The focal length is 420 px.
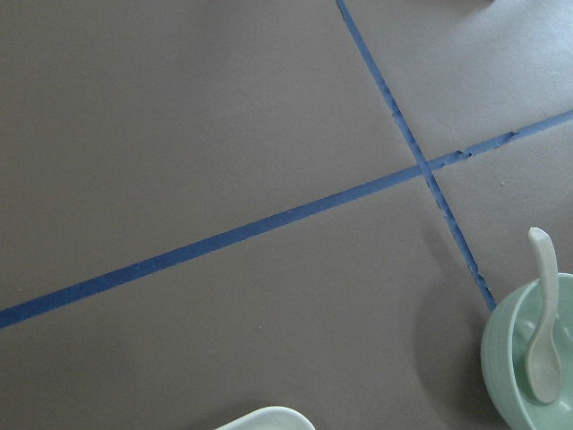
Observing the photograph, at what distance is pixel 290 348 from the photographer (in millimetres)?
289

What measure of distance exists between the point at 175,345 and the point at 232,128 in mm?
163

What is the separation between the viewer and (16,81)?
27.9 centimetres

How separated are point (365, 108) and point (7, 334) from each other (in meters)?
0.31

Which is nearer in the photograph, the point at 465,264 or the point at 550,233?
the point at 465,264

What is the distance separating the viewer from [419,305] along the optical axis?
13.09 inches

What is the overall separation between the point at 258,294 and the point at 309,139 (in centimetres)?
13.5

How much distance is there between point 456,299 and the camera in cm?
34.6

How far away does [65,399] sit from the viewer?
0.779 feet

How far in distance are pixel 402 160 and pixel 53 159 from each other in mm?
274

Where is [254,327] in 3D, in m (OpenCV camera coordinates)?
(-0.022, 0.075, 0.285)

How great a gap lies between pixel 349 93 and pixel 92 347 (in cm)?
28.3

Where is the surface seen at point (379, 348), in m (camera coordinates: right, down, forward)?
(0.069, 0.097, 0.310)

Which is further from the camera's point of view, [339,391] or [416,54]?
[416,54]

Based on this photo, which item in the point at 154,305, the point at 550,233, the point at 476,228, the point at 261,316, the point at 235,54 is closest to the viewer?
the point at 154,305

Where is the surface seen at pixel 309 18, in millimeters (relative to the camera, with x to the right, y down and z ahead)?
(21, -182, 382)

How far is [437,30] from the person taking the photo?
1.431 feet

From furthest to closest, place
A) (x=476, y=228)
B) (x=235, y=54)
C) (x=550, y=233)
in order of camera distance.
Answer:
(x=550, y=233)
(x=476, y=228)
(x=235, y=54)

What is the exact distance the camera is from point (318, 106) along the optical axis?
0.36 m

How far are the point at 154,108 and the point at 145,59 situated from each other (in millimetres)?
42

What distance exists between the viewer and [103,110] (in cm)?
29.3

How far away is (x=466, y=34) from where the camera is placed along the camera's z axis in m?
0.45

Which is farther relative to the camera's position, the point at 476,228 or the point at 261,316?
the point at 476,228
